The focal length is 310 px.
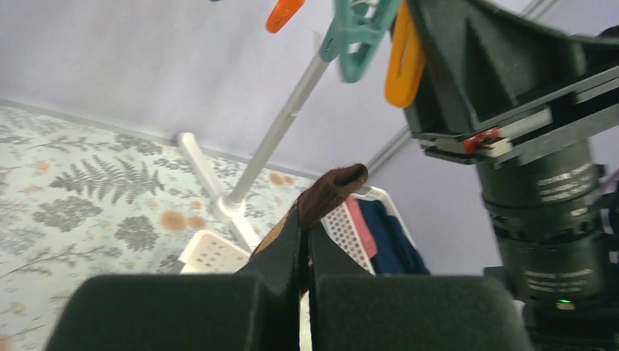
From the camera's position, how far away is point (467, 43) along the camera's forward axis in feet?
0.491

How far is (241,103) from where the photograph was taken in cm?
64.2

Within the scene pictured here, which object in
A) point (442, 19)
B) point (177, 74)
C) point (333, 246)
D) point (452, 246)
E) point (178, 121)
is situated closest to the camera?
point (333, 246)

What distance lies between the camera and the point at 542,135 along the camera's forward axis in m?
0.147

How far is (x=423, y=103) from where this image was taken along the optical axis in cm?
18.2

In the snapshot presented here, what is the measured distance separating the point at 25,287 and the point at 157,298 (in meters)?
0.452

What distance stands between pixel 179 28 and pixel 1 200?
1.103 ft

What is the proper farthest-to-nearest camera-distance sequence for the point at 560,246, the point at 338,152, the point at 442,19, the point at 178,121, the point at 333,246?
the point at 338,152 > the point at 178,121 > the point at 560,246 > the point at 442,19 > the point at 333,246

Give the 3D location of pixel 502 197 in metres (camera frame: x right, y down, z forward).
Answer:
(0.110, 0.010, 0.180)

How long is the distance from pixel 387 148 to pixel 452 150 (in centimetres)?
76.8

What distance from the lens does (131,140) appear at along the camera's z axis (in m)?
0.573

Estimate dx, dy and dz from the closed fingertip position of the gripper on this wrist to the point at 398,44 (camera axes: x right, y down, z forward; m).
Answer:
(0.048, -0.088, 0.013)

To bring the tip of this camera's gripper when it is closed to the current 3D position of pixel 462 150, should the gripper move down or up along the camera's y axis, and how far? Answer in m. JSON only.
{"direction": "up", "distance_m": 0.033}

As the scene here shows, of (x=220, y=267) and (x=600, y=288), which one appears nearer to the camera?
(x=600, y=288)

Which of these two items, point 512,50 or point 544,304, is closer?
point 512,50

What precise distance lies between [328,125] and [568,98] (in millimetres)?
643

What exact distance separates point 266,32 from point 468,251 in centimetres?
64.0

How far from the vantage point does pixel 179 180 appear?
1.908ft

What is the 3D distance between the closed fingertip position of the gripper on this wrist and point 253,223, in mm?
493

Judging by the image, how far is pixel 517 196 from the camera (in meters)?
0.173

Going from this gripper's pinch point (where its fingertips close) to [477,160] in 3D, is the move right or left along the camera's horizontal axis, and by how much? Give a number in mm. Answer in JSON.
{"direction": "right", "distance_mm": 86}

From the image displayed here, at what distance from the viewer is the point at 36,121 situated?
0.484 meters

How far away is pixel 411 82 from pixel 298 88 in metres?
0.280

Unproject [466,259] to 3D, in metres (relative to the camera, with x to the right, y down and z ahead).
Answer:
(0.361, 0.186, 0.724)

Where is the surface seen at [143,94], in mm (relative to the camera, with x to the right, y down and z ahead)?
(-300, -150, 556)

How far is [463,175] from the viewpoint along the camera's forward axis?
0.763 m

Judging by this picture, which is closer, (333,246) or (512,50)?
(333,246)
